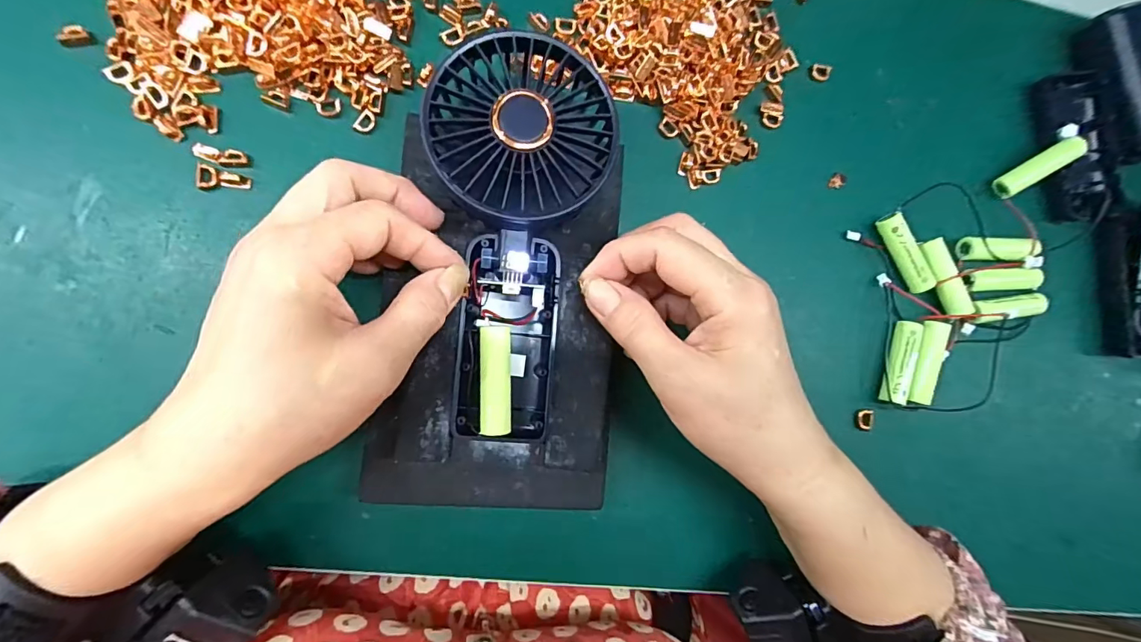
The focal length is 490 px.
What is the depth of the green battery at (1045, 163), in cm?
30.2
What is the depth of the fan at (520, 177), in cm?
23.0
